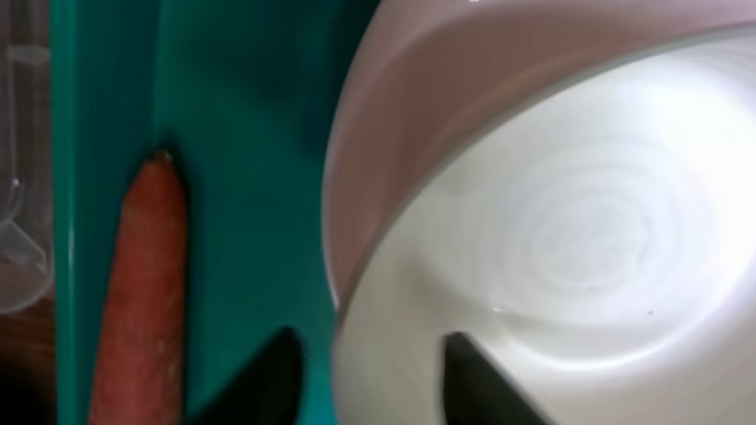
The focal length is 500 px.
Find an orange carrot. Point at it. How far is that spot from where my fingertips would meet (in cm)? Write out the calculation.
Where the fingertips would meet: pixel (368, 352), depth ≈ 9.5 cm
Orange carrot: pixel (137, 383), depth ≈ 12.9 cm
Forward = object depth - fingertip depth = 12.9 - 9.5 = 3.4 cm
Right of the fingertips ≈ -6.1 cm
Down from the fingertips ≈ 2.0 cm
Straight-line distance = √(forward² + right² + down²) = √(3.4² + (-6.1)² + 2.0²) = 7.3 cm
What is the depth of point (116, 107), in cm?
11.2
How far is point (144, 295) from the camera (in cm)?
12.2
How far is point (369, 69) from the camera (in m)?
0.106
